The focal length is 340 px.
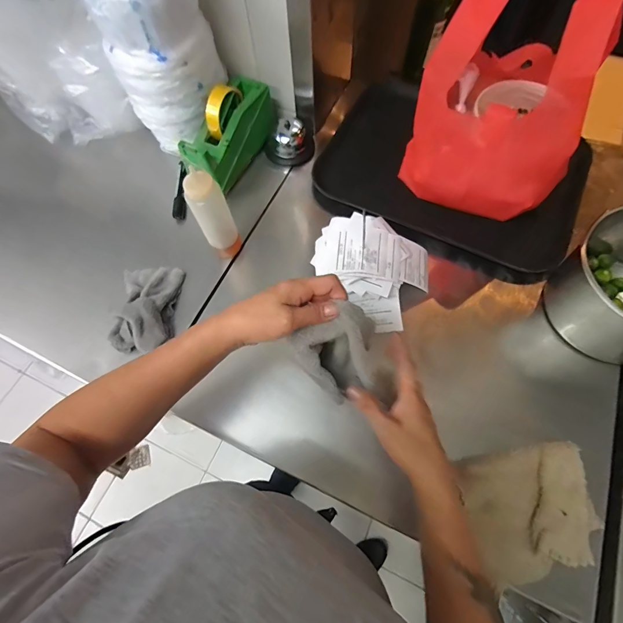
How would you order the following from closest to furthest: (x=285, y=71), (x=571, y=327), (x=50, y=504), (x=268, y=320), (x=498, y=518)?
(x=50, y=504) < (x=268, y=320) < (x=498, y=518) < (x=571, y=327) < (x=285, y=71)

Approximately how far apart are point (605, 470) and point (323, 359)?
38.4cm

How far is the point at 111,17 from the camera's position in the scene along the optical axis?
0.461m

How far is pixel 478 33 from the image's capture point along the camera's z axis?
1.227 ft

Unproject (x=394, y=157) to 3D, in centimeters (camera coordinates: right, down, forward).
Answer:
(15.5, -28.9, 63.2)

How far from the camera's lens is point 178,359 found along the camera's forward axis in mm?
330

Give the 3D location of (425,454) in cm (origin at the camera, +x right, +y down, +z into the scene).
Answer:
(11.3, 14.2, 33.2)

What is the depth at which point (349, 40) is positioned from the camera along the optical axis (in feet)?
2.172

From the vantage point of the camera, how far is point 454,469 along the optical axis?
42.2cm

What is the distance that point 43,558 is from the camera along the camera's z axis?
18.9cm

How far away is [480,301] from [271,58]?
1.796ft

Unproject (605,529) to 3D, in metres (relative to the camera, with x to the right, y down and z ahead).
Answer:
(0.348, 0.258, 0.396)

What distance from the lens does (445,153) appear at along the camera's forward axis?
47.8 centimetres

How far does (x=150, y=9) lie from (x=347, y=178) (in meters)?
0.367

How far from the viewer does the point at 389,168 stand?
0.630 metres

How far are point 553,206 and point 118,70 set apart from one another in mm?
760

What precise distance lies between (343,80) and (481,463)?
766mm

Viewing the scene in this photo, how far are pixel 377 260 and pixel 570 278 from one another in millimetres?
272

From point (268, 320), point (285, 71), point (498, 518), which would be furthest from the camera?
point (285, 71)

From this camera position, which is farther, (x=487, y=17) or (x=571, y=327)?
(x=571, y=327)

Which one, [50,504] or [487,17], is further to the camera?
[487,17]

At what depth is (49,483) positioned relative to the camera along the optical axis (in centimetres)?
24.4

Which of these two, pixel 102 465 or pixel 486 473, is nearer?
pixel 102 465
